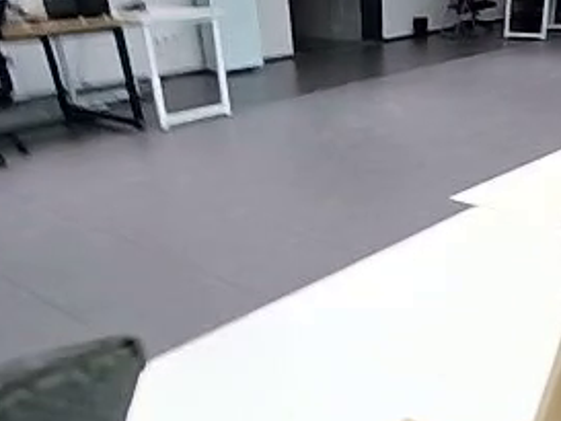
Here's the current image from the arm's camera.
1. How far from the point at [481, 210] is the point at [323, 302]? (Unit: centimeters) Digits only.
30.9
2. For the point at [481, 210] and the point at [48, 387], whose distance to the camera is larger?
point at [481, 210]
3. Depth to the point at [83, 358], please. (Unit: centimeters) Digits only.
8.2
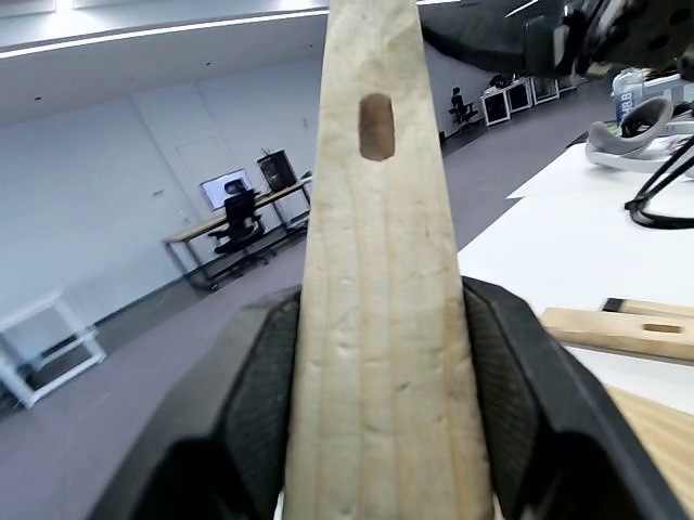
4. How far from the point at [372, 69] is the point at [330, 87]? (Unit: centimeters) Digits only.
1.7
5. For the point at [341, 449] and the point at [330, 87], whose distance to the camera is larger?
point at [330, 87]
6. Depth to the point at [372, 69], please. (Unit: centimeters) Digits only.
10.6
